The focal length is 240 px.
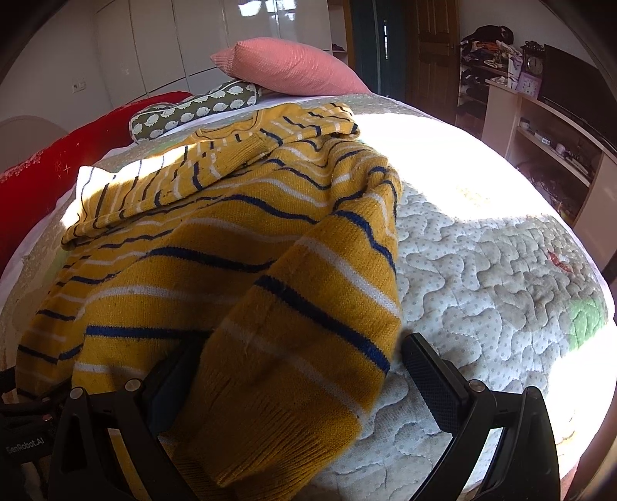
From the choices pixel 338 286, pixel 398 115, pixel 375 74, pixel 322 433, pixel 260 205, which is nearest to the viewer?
pixel 322 433

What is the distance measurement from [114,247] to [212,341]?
16.7 cm

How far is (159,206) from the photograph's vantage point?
20.3 cm

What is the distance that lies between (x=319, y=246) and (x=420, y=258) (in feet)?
0.262

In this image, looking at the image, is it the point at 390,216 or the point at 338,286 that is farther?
the point at 390,216

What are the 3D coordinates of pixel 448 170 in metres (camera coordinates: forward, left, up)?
(0.212, -0.160, 0.106)

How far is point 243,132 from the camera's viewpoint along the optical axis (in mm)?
324

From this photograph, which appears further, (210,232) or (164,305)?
(210,232)

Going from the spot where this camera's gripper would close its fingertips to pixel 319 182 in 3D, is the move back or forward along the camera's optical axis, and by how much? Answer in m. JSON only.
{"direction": "forward", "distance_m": 0.045}

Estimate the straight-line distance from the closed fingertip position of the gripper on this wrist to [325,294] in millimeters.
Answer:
50

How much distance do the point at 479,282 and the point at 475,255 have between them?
0.024 m

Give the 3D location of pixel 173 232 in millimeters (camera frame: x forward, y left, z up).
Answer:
(113, 70, 18)

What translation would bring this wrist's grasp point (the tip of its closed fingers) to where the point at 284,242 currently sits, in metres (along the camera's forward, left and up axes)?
(0.008, 0.012, 0.050)

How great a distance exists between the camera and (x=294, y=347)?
0.081 meters

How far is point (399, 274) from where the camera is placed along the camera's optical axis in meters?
0.130

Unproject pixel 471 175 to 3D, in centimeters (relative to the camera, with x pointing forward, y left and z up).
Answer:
(20.6, -18.9, 10.2)

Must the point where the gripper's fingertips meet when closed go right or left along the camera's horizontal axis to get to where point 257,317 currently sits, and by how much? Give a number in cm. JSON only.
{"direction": "left", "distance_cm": 1.8}

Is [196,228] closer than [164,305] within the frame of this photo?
No

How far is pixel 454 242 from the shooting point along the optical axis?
142mm

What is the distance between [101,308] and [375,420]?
0.453 feet

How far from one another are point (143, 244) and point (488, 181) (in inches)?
14.06

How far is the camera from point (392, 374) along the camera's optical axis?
97mm

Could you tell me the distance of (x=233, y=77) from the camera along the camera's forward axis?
54.1cm

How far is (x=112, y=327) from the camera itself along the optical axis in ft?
0.262

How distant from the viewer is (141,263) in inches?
3.85

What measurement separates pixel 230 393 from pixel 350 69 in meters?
0.780

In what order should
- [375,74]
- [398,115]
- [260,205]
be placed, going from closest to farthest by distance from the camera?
[260,205], [398,115], [375,74]
